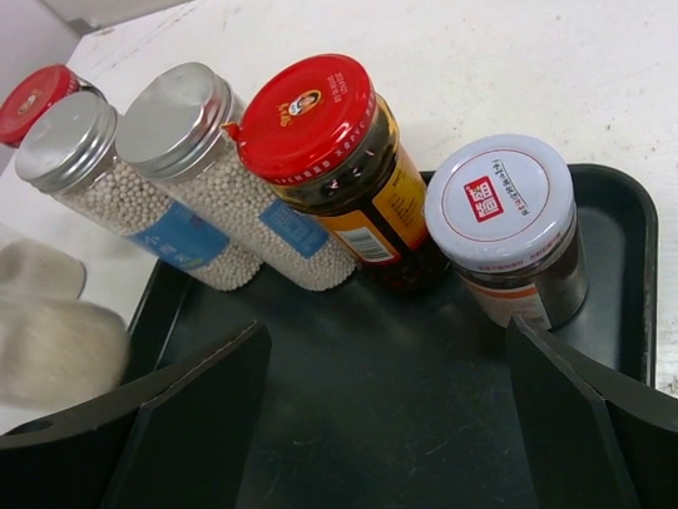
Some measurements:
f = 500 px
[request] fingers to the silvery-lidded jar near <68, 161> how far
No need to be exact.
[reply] 8 inches, roughly.
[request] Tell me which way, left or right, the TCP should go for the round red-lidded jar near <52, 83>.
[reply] From what I can see, left.
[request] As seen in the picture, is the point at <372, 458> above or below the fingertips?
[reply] In the picture, the point at <372, 458> is below the fingertips.
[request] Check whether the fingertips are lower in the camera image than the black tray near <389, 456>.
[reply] No.
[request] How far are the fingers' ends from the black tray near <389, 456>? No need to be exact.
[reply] 6 inches away.
